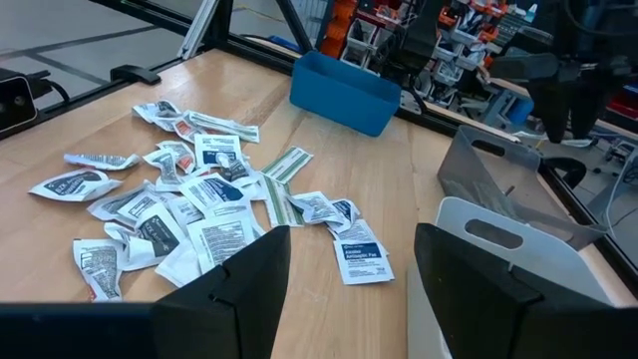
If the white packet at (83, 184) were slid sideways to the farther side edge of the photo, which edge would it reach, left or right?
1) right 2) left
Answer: 1
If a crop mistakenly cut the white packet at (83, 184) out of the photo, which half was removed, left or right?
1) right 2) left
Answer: 2
